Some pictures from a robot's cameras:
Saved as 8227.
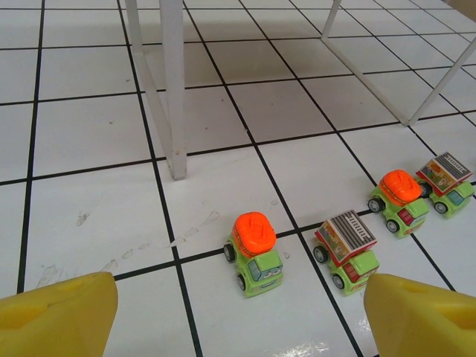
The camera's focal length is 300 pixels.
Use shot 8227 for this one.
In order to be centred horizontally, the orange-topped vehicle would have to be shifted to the left.
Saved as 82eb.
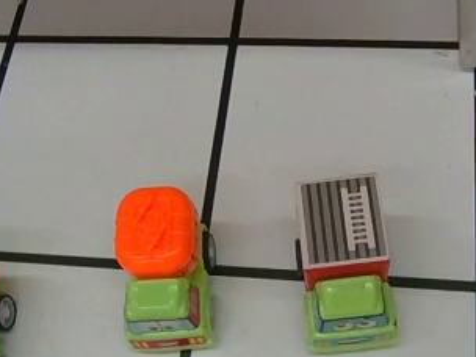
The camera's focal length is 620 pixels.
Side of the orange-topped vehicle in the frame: left.
